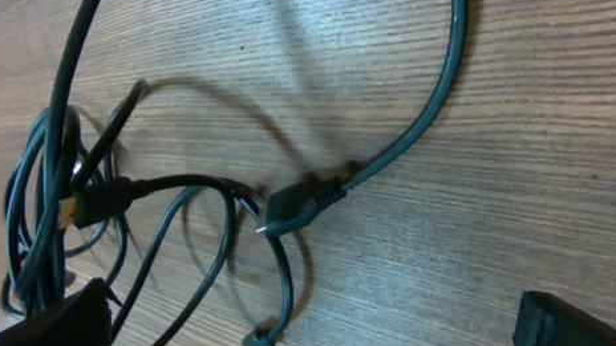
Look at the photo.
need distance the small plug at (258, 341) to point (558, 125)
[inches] ~8.0in
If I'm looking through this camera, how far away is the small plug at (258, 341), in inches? ~10.3in
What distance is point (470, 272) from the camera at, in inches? ~6.8in
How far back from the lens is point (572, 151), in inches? ~5.4in
